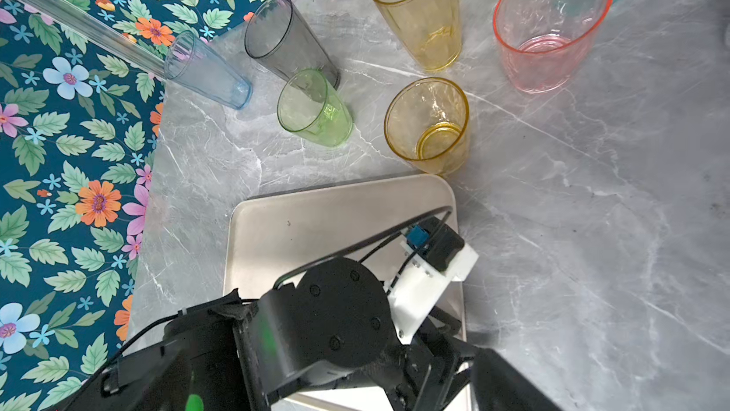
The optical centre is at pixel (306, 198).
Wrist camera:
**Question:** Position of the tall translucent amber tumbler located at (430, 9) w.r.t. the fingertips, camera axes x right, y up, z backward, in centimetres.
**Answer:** (10.2, 22.2, -19.9)

